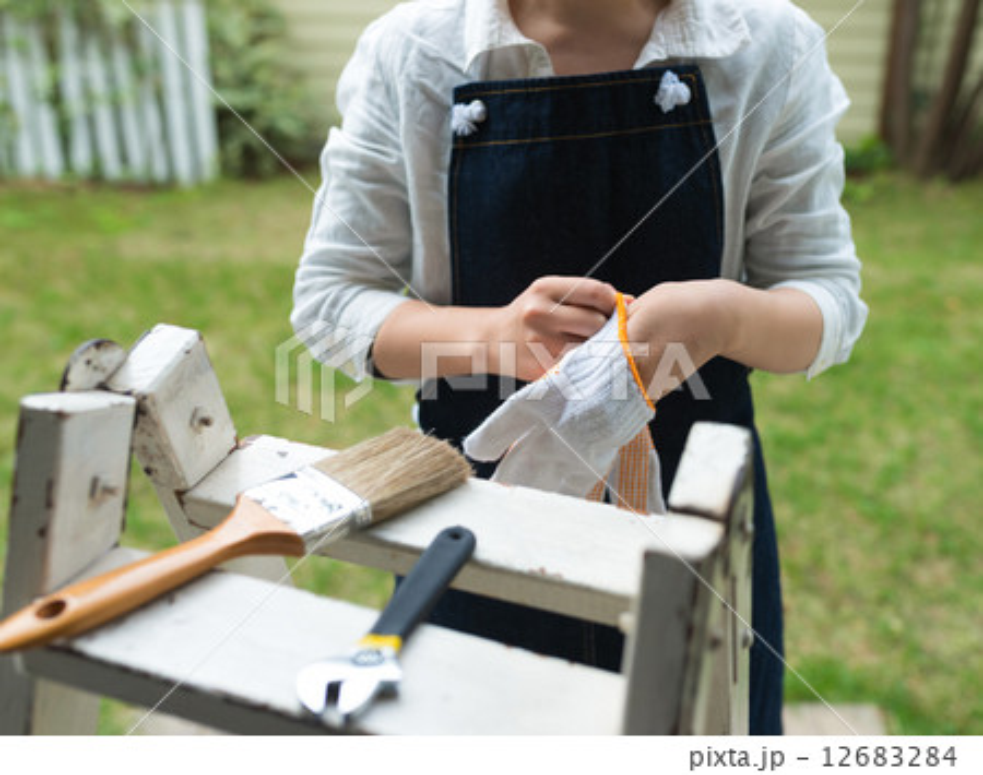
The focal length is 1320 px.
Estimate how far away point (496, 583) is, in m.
0.820
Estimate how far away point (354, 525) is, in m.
0.839
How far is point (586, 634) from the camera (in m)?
1.131
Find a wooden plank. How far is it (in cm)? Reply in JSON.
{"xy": [295, 629], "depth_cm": 76.2}
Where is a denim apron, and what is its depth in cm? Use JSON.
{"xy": [577, 223], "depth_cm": 107.2}
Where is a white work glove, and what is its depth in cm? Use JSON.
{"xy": [566, 420], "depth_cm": 93.8}
